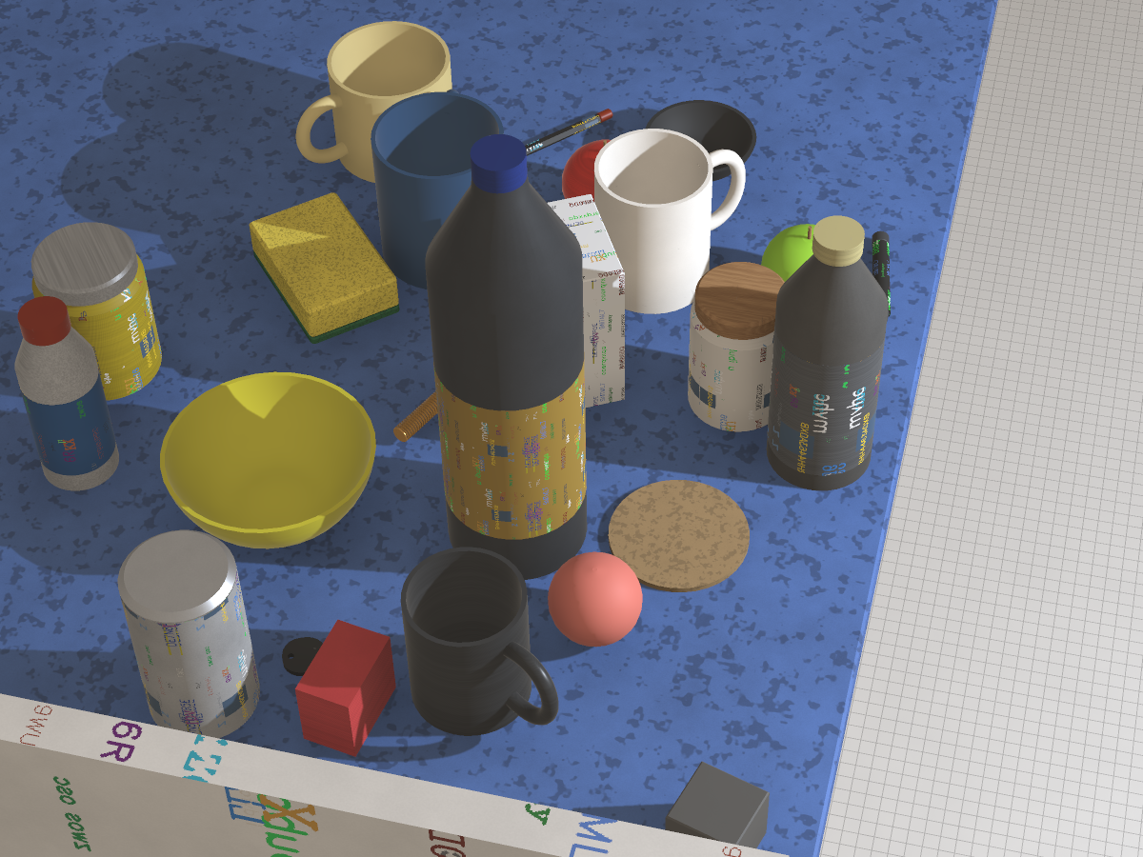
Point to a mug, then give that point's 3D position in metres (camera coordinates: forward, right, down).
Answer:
(476, 669), at (1.323, -0.054, 0.137)

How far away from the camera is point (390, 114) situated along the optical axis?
1594 mm

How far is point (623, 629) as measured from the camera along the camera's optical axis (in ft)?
4.545

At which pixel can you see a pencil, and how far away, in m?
[569, 131], 1.723 m

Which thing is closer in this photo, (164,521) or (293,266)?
(164,521)

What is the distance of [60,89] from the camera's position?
1.774 metres

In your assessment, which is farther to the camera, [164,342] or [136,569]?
[164,342]

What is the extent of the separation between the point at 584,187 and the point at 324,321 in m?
0.206

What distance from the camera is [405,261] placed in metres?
1.611

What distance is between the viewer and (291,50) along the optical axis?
1.801m

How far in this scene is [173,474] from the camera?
1461 millimetres

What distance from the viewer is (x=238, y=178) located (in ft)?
5.587

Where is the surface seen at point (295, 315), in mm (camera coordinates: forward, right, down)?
(1599, -189, -77)

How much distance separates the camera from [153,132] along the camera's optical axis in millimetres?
1739

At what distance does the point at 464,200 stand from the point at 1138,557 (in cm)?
131.1

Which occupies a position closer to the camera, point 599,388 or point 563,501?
point 563,501

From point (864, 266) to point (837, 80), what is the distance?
41.0 cm

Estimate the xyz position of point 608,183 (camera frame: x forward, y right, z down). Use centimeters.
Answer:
(159.4, 2.5, -16.7)

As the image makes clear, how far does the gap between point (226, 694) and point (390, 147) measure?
1.462ft
